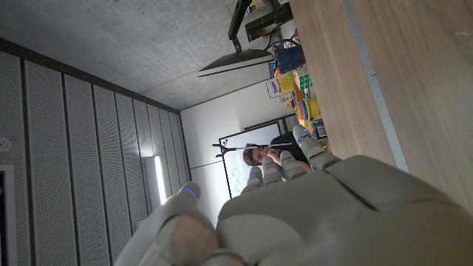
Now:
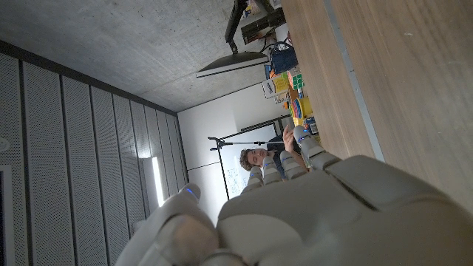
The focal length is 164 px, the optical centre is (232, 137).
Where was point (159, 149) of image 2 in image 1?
[162, 148]
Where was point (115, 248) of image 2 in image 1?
[118, 246]
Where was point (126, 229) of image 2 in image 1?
[129, 227]
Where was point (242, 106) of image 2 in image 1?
[245, 104]
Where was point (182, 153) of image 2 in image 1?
[184, 151]
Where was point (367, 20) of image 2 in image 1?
[399, 15]
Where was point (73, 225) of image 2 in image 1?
[75, 225]
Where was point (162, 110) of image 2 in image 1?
[165, 108]
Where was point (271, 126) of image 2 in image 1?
[275, 125]
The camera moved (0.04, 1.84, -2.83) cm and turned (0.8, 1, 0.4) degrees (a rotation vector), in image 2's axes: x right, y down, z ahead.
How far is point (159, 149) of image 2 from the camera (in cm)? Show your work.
In image 1: (162, 148)
Lens distortion: small
Corrected for the turn = (162, 148) rotated by (-0.8, -1, -0.4) degrees = (159, 151)
Parallax in y = 151 - 149 = 2 px, too small to triangulate
Estimated depth ≈ 219.1 cm
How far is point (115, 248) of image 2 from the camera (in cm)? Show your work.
In image 1: (118, 246)
Lens distortion: small, but non-square pixels can throw off triangulation
Estimated depth ≈ 138.8 cm
